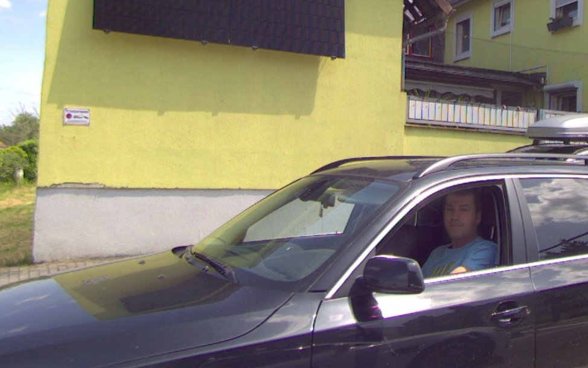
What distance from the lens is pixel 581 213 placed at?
2.82m

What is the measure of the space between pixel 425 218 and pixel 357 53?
17.5 ft

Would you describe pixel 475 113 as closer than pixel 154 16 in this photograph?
No

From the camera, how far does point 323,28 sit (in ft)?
28.4

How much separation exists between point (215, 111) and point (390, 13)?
10.6 ft

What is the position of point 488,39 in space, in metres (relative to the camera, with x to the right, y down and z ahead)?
(5.70, -4.05, 16.78)

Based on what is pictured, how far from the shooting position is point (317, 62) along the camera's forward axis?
29.0 feet

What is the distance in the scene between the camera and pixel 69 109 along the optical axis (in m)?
7.68

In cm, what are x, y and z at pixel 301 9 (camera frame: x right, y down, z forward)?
(11, -243, 855)

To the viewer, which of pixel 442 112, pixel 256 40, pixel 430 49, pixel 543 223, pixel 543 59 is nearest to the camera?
pixel 543 223

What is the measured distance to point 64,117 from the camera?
25.2ft

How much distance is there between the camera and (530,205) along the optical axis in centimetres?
313

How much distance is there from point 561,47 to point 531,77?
3.48 feet

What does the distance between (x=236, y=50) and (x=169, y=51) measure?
919 millimetres

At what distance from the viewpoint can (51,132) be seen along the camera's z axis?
25.1ft

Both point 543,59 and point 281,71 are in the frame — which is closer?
point 281,71

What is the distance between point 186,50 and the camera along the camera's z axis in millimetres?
8125

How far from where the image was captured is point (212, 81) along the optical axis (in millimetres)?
8291

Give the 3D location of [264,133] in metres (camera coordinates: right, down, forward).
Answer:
(-0.41, -0.70, 8.59)

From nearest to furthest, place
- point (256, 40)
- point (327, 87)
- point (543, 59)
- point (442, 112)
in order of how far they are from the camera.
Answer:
point (256, 40) → point (327, 87) → point (442, 112) → point (543, 59)

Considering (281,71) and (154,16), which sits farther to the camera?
(281,71)

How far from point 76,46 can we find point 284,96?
9.15 ft

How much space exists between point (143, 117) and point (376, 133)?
3.48 m
